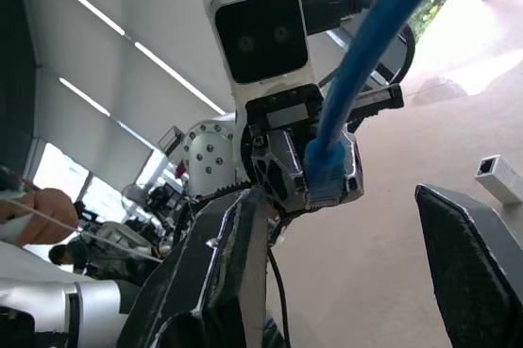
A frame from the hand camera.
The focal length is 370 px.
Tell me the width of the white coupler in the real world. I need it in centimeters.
2.4 centimeters.
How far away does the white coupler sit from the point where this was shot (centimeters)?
27.1 centimeters.
